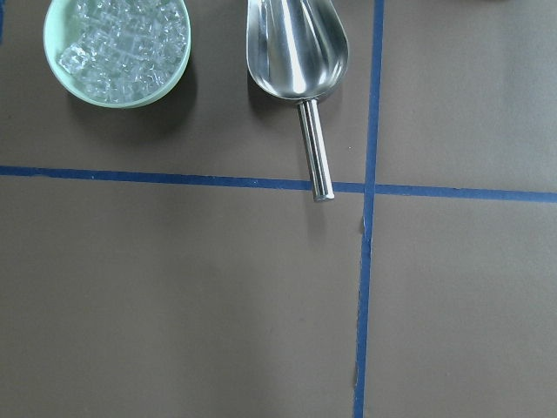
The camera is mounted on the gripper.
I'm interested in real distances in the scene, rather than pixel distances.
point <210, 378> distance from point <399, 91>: 354 mm
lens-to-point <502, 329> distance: 410 mm
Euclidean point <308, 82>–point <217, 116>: 100 mm
